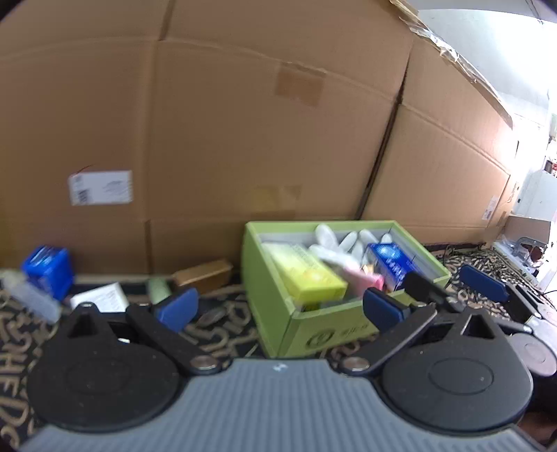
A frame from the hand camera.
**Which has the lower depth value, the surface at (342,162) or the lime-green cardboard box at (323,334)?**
the lime-green cardboard box at (323,334)

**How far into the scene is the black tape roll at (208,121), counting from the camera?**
black tape roll not visible

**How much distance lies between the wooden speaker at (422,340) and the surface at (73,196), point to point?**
no wooden speaker in this image

